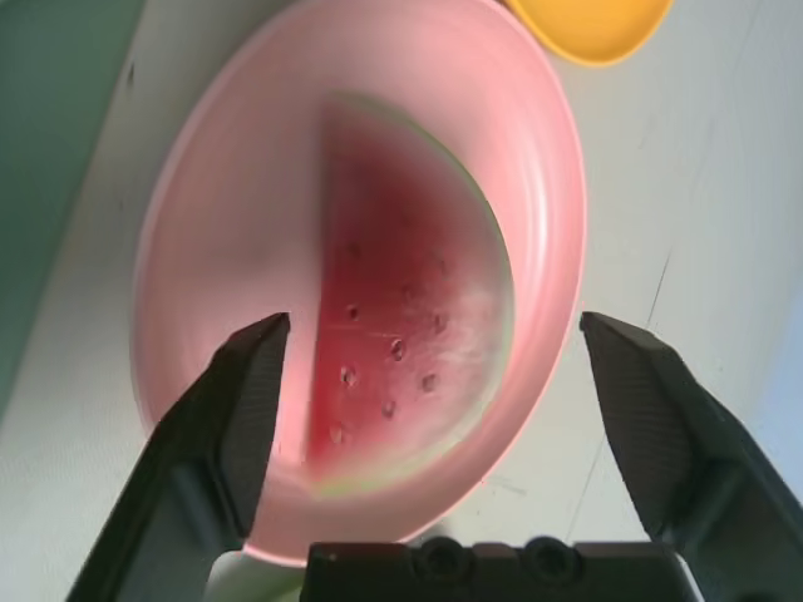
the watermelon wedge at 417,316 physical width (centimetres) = 7
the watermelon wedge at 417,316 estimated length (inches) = 5
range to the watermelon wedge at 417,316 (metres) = 0.17
